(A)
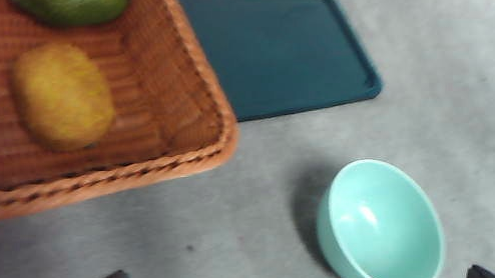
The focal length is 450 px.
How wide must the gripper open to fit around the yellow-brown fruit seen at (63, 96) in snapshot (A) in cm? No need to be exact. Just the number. 6
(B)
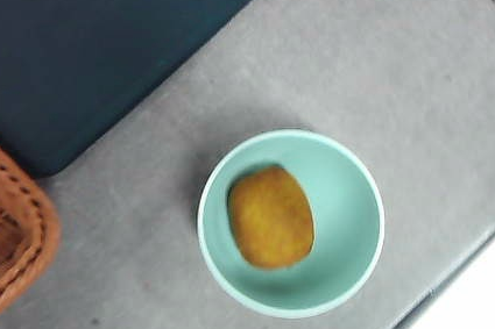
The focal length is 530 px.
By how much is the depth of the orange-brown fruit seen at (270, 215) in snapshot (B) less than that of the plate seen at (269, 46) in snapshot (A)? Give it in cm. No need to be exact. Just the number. 13
